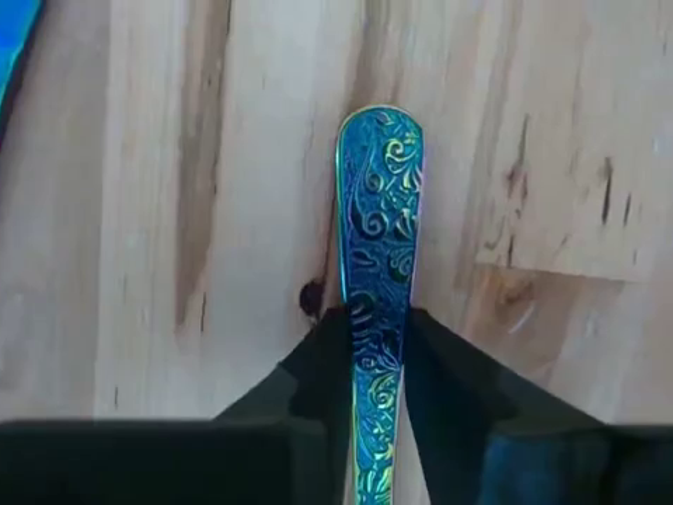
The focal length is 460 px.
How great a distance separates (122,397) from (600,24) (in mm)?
139

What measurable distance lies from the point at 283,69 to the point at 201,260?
4.6 centimetres

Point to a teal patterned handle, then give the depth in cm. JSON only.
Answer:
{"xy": [380, 184], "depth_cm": 9.9}

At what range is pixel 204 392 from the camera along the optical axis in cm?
10.9

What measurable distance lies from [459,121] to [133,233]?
7.7cm

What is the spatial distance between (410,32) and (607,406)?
0.341 feet

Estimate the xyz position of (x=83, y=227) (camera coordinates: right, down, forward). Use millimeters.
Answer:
(-56, -5, 101)

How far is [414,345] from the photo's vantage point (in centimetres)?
9.1

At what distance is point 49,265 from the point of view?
0.102 meters

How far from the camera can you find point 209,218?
0.335 ft

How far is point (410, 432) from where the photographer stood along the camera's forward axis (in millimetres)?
114

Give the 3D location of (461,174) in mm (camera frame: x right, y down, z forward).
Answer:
(29, -18, 104)

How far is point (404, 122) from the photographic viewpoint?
9.7 cm

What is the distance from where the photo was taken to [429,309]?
109 millimetres

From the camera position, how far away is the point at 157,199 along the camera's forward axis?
0.101 m
